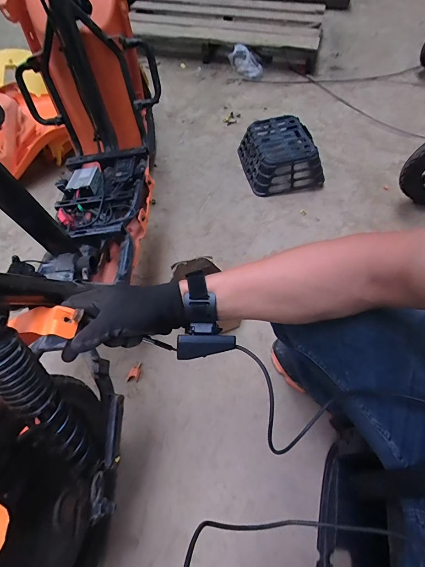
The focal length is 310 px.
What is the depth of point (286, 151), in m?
1.10
